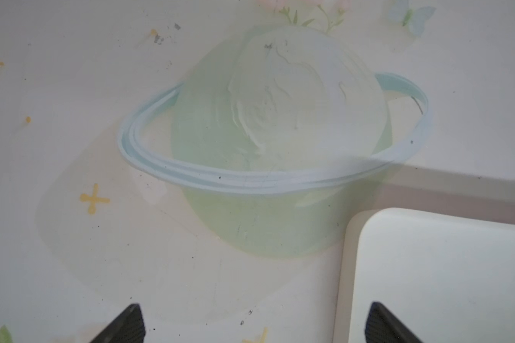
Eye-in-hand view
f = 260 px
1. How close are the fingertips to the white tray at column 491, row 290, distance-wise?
0.261 meters
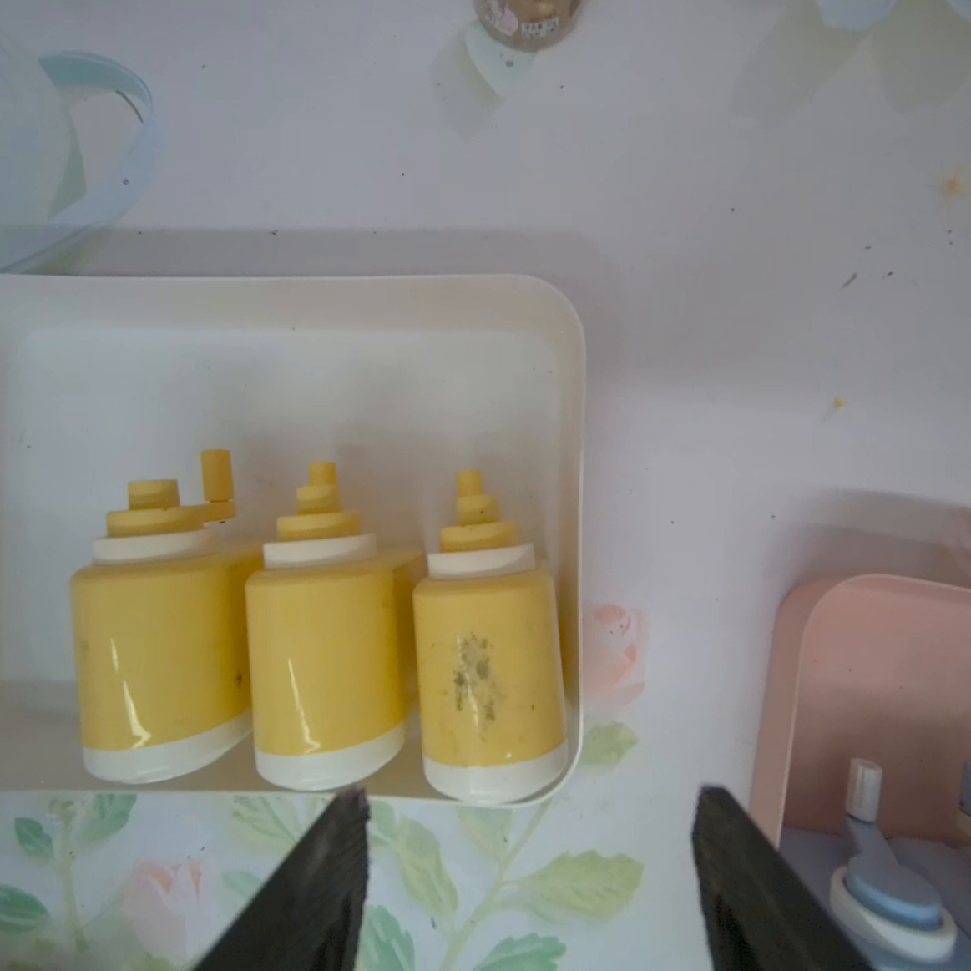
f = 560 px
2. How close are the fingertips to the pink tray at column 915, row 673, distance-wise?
0.225 meters
